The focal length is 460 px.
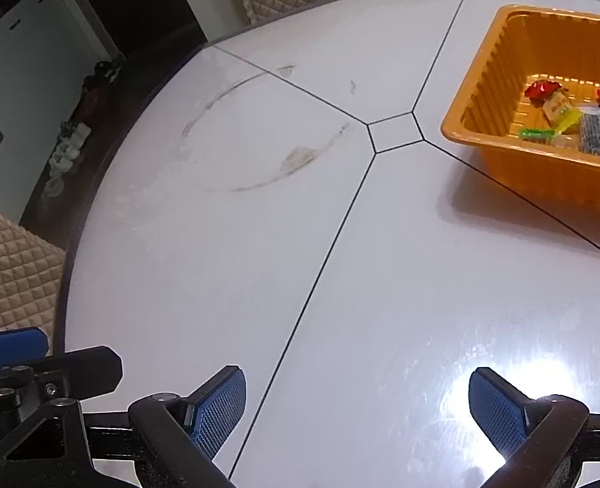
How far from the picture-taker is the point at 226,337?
338 millimetres

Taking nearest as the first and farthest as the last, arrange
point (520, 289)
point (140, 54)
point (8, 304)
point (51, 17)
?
1. point (520, 289)
2. point (8, 304)
3. point (51, 17)
4. point (140, 54)

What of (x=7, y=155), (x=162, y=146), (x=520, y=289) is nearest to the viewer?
(x=520, y=289)

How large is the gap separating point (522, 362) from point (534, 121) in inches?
8.67

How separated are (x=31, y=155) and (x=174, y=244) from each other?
221.0 cm

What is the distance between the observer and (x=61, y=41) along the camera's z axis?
8.051 ft

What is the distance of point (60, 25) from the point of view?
244.4 cm

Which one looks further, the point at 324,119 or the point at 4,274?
the point at 4,274

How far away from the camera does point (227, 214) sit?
1.374 feet

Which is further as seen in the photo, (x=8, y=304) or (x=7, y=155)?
(x=7, y=155)

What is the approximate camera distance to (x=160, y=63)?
2.622 meters

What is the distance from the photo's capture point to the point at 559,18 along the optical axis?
1.111 ft

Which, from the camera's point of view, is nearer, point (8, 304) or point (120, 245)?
point (120, 245)

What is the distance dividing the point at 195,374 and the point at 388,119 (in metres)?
0.284

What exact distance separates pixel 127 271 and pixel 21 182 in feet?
6.788

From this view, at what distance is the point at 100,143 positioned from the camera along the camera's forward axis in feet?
7.417

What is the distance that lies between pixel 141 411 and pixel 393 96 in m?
0.417

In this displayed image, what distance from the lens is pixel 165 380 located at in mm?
335

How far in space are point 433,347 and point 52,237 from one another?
203.3 cm

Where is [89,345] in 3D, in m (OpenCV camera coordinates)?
(-0.197, 0.090, 0.388)

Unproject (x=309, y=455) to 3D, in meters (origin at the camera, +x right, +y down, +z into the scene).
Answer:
(0.003, 0.129, 0.262)

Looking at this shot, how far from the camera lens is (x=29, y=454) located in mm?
70

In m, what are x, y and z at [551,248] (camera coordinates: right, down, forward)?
(0.172, 0.002, 0.283)
